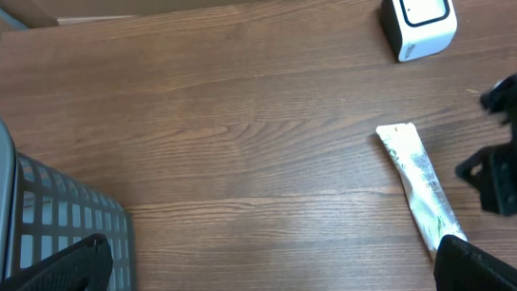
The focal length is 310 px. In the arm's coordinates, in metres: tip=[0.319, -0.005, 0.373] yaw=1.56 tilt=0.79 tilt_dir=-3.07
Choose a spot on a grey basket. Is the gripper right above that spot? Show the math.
Grey basket: pixel (31, 211)
Going straight down, the gripper lands at: (287, 249)
Offset right in the picture ≈ -0.219 m
Offset up in the picture ≈ 0.029 m
Picture right, in the arm's axes = (cos(yaw), sin(yaw)) = (cos(1.56), sin(1.56)) = (0.011, 1.000)
Picture up, in the arm's axes = (-sin(yaw), cos(yaw)) = (-1.000, 0.011)
Move = offset right × picture right + offset up × picture up = -0.219 × (0.011, 1.000) + 0.029 × (-1.000, 0.011) = (-0.031, -0.219) m
Goal = tip + move = (0.319, -0.005) + (-0.031, -0.219) = (0.288, -0.224) m
Length of the move = √((-0.031)² + (-0.219)²) = 0.221 m
Lined up (within 0.02 m)? 0.221 ≥ 0.02, so no
